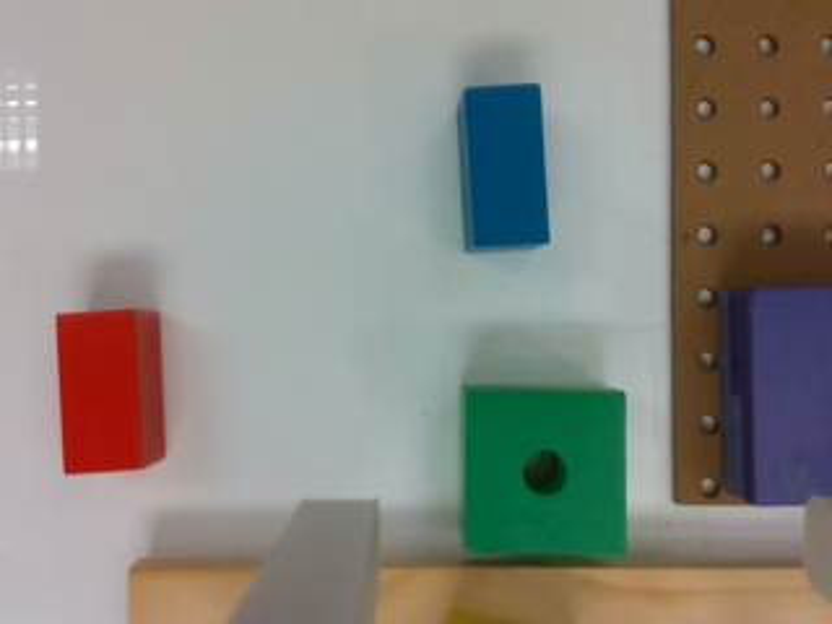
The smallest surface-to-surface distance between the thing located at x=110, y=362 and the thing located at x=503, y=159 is 12.4 centimetres.
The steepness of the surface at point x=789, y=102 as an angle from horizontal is 1°.
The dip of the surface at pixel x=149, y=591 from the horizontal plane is 2°.
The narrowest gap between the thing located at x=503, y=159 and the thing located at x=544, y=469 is 5.1 centimetres.
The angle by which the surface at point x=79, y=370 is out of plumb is 89°.
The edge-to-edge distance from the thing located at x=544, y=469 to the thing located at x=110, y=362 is 11.8 centimetres.
